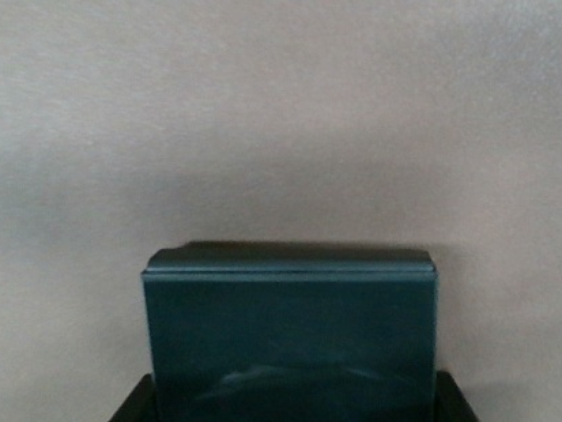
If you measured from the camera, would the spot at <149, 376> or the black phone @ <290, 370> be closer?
black phone @ <290, 370>
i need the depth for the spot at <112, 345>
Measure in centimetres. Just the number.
15.7
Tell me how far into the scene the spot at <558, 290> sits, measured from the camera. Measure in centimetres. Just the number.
13.0
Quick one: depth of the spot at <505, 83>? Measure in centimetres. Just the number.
12.1
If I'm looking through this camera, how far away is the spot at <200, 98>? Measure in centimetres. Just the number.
13.5
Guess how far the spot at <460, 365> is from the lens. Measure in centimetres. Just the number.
14.0
